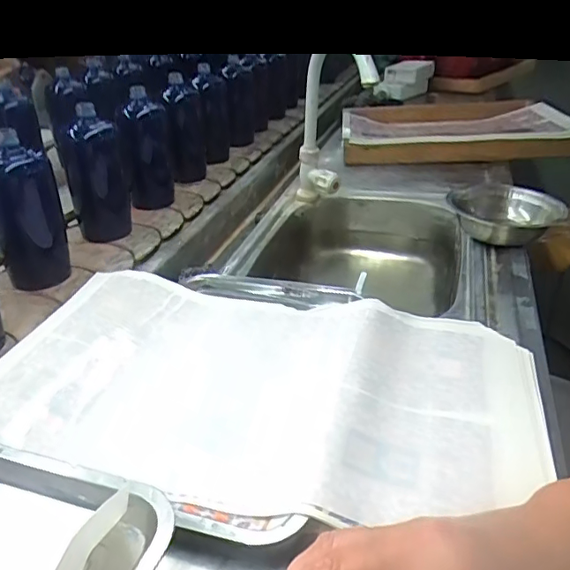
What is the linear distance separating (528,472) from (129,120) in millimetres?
778

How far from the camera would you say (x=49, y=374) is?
0.521 metres

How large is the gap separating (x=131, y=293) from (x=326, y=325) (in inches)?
9.43

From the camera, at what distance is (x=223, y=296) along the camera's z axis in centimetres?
69.5

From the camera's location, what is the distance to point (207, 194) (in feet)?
3.185

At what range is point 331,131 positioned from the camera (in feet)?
4.182

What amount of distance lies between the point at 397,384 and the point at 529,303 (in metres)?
0.228

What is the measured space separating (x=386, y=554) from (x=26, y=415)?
0.377 m

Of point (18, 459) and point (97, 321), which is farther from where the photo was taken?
point (97, 321)

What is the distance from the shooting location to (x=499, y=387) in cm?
50.6

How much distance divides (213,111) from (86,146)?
40.5cm

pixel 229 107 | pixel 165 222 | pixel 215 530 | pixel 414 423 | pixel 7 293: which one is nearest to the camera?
pixel 215 530

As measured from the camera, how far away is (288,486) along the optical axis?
0.402 m

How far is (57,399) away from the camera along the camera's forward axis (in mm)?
501

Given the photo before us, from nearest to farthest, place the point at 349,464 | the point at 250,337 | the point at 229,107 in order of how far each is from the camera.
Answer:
the point at 349,464, the point at 250,337, the point at 229,107

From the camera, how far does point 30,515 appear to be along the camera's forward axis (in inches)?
14.21

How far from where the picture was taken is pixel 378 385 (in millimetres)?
507

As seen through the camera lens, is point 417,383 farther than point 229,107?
No

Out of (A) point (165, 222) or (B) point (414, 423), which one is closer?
(B) point (414, 423)

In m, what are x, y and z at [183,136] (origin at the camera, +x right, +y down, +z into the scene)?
(-0.198, -0.291, 1.046)

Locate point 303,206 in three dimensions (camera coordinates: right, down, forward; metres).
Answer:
(0.035, -0.144, 0.986)

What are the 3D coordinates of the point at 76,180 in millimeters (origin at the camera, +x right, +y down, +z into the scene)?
(-307, -154, 786)

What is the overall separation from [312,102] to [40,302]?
0.522 meters
